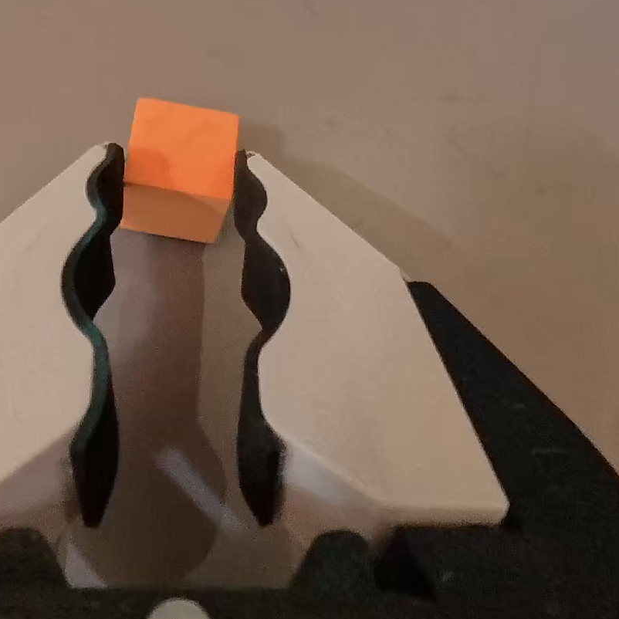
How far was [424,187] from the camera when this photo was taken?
0.195 m

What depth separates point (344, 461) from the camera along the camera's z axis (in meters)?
0.074

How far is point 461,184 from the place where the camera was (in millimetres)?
200

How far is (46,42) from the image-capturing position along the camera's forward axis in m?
0.162

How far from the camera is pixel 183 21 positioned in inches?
7.03

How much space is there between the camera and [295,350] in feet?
0.281

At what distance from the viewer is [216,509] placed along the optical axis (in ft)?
0.509

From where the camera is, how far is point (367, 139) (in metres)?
0.192
